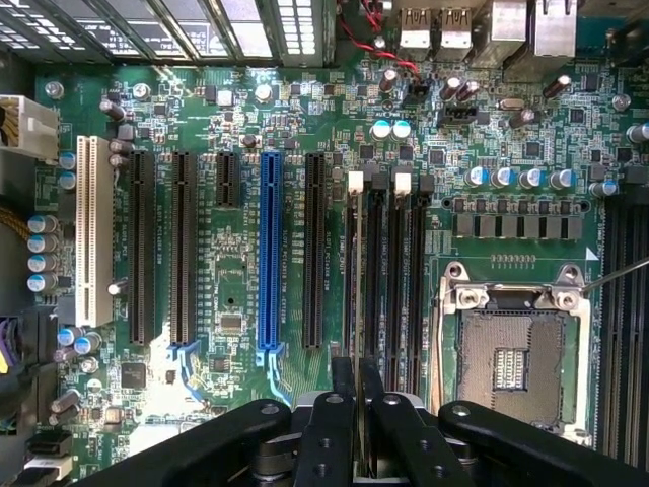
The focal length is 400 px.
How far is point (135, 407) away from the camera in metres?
0.193

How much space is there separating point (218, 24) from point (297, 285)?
0.116 metres

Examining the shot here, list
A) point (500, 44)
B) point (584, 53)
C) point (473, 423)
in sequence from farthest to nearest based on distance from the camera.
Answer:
point (584, 53), point (500, 44), point (473, 423)

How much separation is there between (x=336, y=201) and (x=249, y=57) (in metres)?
0.077

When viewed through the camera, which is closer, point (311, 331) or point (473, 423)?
point (473, 423)

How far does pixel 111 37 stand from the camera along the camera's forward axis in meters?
0.169

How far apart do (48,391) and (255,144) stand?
0.499 feet

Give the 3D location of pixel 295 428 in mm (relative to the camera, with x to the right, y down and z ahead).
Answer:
(-7, 46, 101)

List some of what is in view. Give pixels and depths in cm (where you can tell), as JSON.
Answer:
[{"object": "green motherboard", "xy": [243, 303], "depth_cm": 19.2}, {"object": "ram", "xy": [354, 295]}]

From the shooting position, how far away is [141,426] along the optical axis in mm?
192

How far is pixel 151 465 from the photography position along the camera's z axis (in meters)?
0.077

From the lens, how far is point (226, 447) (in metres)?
0.086

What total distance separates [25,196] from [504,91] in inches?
9.20

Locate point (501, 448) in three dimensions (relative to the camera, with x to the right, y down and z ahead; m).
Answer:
(0.041, 0.046, 0.090)

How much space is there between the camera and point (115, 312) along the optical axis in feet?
0.631

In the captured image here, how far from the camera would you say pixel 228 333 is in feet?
0.633

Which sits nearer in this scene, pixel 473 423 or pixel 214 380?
pixel 473 423

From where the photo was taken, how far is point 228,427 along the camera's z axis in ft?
0.301
